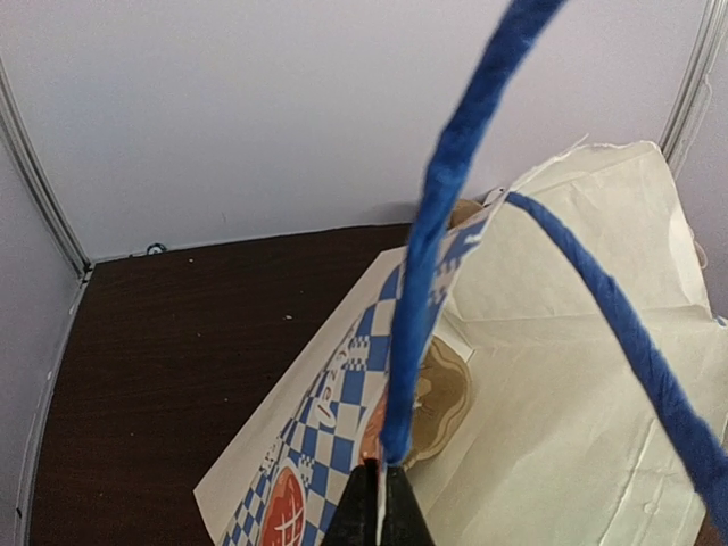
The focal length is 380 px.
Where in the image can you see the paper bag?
(569, 387)

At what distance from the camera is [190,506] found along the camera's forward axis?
0.326 meters

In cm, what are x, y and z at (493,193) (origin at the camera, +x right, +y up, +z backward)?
(21.5, 16.4, -65.9)

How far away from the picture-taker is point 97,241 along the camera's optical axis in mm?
573

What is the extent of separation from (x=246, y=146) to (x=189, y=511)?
48.6cm

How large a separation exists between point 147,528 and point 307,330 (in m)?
0.319

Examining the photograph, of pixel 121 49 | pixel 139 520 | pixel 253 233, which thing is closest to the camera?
pixel 139 520

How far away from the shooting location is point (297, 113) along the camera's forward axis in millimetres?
501

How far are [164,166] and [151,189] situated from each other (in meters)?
0.049

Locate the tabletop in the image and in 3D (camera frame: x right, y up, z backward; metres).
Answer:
(193,342), at (-0.243, -0.079, -0.471)

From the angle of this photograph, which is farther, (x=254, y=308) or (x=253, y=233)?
(x=253, y=233)

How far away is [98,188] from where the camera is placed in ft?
1.654

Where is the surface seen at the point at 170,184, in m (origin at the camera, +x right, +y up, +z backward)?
(-0.325, 0.158, -0.535)

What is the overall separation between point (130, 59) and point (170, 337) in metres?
0.391

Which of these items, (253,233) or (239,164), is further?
(253,233)

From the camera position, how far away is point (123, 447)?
14.15 inches

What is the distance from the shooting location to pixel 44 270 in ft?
1.574

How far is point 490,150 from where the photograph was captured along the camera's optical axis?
598mm

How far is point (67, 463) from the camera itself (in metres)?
0.331
